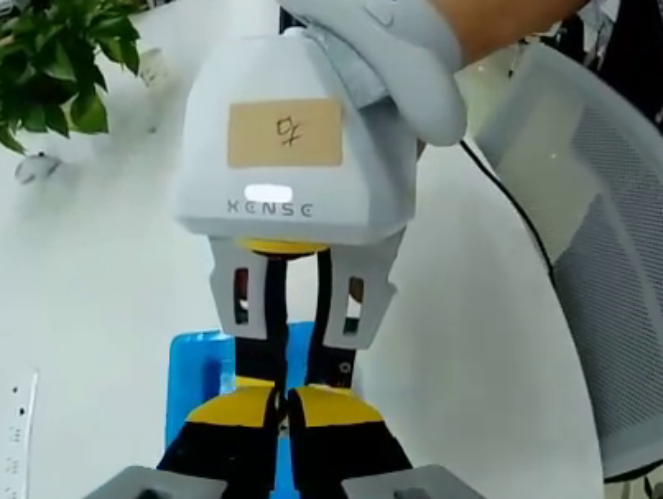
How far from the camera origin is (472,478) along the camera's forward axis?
0.714 feet

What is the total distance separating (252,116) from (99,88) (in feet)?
1.64

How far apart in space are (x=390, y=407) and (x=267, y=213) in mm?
241

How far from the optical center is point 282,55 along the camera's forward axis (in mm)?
73

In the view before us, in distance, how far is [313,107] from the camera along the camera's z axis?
0.233 feet

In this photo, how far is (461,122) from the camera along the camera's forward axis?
0.243ft

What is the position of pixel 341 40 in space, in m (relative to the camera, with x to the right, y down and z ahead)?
(0.004, -0.048, 0.070)

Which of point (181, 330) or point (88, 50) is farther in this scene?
point (88, 50)

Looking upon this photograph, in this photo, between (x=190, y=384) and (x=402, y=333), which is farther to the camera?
(x=402, y=333)

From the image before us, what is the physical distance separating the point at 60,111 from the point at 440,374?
0.56 metres

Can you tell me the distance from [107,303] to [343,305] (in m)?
0.32

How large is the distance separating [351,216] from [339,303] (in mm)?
85

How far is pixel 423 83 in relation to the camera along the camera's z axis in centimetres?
6.7

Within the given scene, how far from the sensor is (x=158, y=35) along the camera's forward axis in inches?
33.98

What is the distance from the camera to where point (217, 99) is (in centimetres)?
7.2

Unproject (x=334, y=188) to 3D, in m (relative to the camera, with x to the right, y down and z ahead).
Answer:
(0.001, -0.013, 0.072)

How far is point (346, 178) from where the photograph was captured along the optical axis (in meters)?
0.07

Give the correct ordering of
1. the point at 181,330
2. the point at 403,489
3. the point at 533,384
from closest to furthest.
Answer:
the point at 403,489, the point at 533,384, the point at 181,330

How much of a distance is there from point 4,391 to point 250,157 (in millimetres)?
475

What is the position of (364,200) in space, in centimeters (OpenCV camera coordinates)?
(0.7, -1.0, 7.3)

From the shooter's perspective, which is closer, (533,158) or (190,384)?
(190,384)

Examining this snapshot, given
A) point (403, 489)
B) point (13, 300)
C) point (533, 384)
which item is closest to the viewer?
point (403, 489)

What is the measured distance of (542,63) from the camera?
0.31 metres
